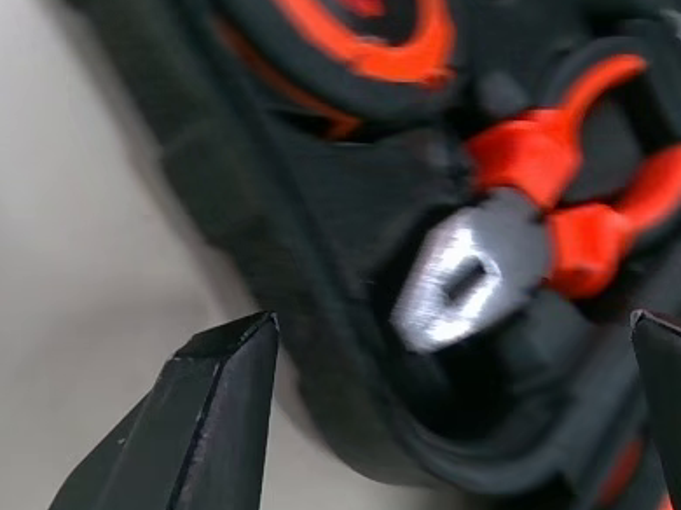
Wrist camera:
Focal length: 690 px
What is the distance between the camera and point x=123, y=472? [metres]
~0.066 m
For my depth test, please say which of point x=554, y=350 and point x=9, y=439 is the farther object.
Point x=554, y=350
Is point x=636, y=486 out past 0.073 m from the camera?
Yes
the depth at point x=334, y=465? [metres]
~0.130 m
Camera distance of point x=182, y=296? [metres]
~0.124 m
